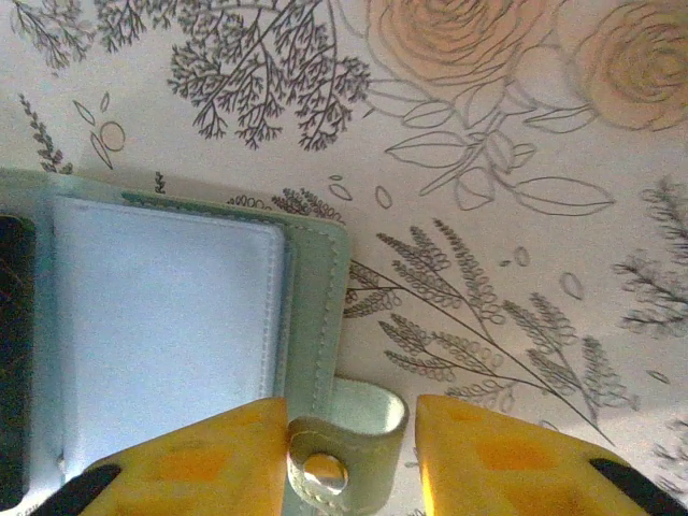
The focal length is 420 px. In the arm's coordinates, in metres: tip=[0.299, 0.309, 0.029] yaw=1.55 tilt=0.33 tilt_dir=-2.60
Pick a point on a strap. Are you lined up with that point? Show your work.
Strap: pixel (342, 456)
Going straight down, the gripper lands at: (352, 417)
Error right in the picture: about 0.000 m
Error up in the picture: about -0.004 m
Picture right, in the arm's axes = (cos(yaw), sin(yaw)) = (cos(1.55), sin(1.55)) = (0.021, 1.000)
Picture up, in the arm's axes = (-sin(yaw), cos(yaw)) = (-1.000, 0.021)
Move = error right * picture right + error up * picture up = 0.000 * (0.021, 1.000) + (-0.004) * (-1.000, 0.021) = (0.004, 0.000) m
Target = tip + move = (0.299, 0.309) + (0.004, 0.000) = (0.303, 0.309) m
Distance to move = sqrt(0.004^2 + 0.000^2) = 0.004 m
Lined up (within 0.02 m)? 0.004 < 0.02, so yes
